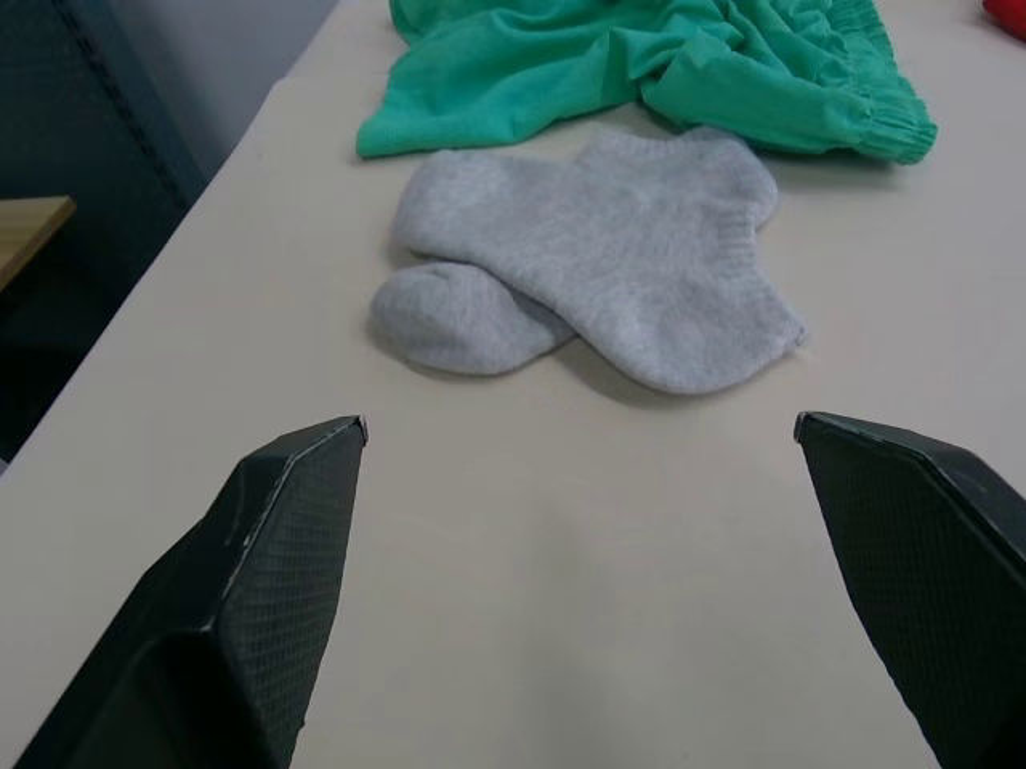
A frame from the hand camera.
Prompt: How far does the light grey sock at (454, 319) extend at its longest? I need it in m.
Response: 0.056 metres

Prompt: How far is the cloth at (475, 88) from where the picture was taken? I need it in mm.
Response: 362 millimetres

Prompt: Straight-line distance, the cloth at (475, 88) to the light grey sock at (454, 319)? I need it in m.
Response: 0.208 metres

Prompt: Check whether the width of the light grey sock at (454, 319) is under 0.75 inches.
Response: no

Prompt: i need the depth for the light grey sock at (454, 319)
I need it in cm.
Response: 21.7 centimetres

